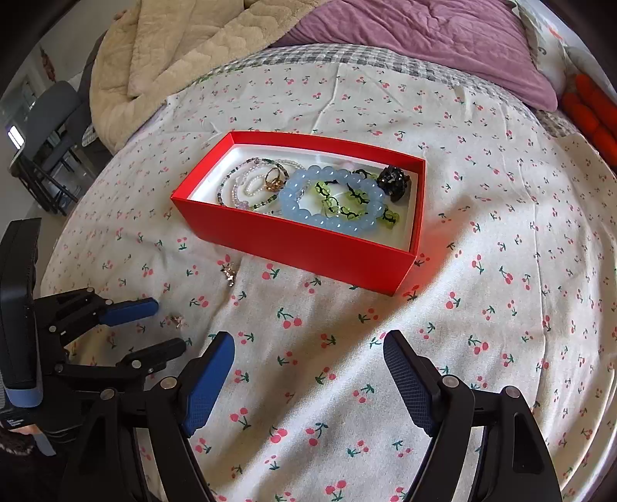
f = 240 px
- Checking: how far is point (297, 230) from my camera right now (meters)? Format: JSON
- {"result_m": 0.136}
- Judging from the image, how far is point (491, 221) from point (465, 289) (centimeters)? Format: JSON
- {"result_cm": 7.3}
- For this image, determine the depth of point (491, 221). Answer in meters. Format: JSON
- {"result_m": 0.166}
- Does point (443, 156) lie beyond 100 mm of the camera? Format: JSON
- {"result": true}
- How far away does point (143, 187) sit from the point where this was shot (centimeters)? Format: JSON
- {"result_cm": 26.1}
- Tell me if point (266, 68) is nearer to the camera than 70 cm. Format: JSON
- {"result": true}
